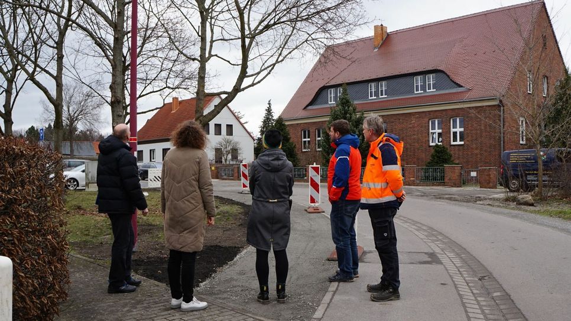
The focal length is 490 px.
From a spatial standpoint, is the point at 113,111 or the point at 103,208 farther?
the point at 113,111

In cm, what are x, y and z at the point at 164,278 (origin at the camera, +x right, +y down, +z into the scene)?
(-160, 155, 648)

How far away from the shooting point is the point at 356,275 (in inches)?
259

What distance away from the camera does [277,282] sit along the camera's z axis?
18.1 feet

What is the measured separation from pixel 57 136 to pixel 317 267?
13521mm

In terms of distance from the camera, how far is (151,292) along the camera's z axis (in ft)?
18.6

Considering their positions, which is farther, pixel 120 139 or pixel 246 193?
pixel 246 193

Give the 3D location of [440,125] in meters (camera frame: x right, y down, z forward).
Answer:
(10.90, -2.46, 34.72)

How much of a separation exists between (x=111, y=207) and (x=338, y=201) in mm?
2749

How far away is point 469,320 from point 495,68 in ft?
102

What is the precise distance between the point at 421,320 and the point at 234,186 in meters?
24.2

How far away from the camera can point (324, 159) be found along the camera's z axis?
113ft

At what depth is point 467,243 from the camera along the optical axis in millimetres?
9352

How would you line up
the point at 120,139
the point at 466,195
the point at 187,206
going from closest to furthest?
the point at 187,206 → the point at 120,139 → the point at 466,195

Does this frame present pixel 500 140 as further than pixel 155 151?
No

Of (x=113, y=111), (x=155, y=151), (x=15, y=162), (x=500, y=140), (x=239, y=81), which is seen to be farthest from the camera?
(x=155, y=151)

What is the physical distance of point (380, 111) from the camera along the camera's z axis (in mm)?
37375

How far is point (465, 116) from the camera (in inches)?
1299

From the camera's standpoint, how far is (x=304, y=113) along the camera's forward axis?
4312 cm

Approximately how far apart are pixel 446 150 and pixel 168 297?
2879 cm

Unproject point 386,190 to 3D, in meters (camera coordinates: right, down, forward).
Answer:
(1.13, 0.33, 5.52)

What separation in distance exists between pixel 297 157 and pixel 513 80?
16.6 metres

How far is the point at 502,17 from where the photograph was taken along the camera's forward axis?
118 ft
